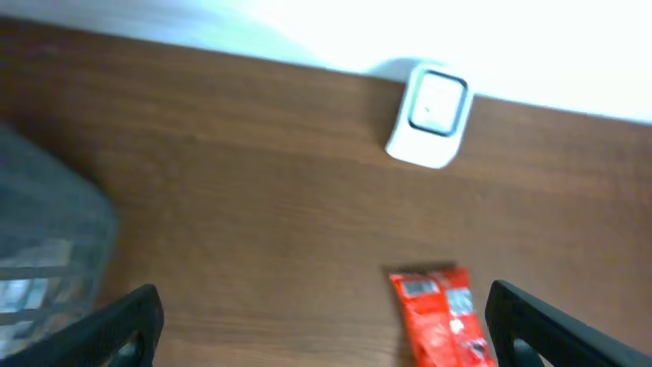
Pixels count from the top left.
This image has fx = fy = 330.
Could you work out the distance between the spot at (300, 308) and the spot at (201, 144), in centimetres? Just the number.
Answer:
27.7
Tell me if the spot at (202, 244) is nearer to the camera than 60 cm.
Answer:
Yes.
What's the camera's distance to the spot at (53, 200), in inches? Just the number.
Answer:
11.8
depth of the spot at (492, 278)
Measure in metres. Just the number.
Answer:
0.480
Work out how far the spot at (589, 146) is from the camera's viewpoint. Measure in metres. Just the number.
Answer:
0.551
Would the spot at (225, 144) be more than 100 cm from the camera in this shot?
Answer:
No.
